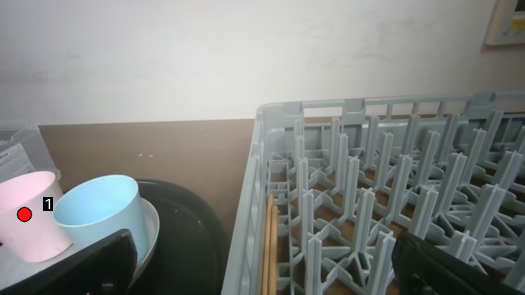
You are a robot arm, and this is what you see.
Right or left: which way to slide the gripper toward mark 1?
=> left
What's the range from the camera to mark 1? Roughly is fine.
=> approximately 259 millimeters
